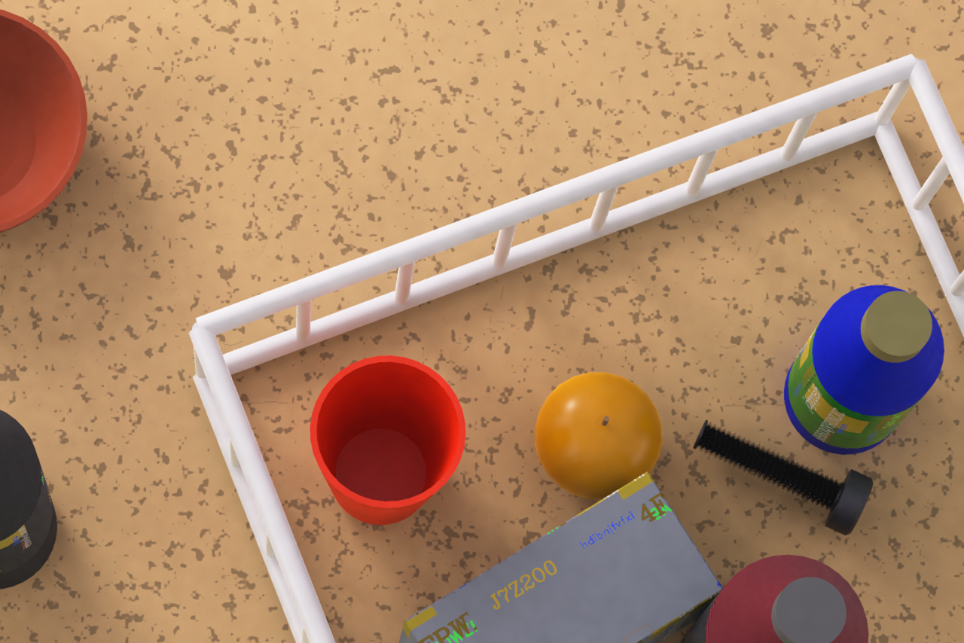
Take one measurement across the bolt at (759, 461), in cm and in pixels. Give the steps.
True size ≈ 8.6 cm
Endpoints: (699, 433), (863, 509)
Size in the image = √((863 − 699)² + (509 − 433)²) = 181 px
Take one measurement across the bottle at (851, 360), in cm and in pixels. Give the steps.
True size ≈ 5.7 cm
Endpoints: (814, 330), (912, 409)
Size in the image = √((912 − 814)² + (409 − 330)²) = 126 px
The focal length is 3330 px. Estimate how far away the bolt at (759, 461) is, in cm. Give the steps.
Distance = focal length × true size ÷ size in the image = 3330 × 8.6 ÷ 181 = 158.2 cm
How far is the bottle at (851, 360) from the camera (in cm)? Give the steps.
Distance = focal length × true size ÷ size in the image = 3330 × 5.7 ÷ 126 = 150.6 cm
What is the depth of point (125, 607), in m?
1.581
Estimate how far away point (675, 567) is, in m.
1.528
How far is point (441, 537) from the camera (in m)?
1.599
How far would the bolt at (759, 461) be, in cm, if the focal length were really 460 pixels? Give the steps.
Distance = focal length × true size ÷ size in the image = 460 × 8.6 ÷ 181 = 21.9 cm
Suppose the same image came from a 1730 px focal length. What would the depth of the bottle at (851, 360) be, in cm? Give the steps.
Distance = focal length × true size ÷ size in the image = 1730 × 5.7 ÷ 126 = 78.3 cm
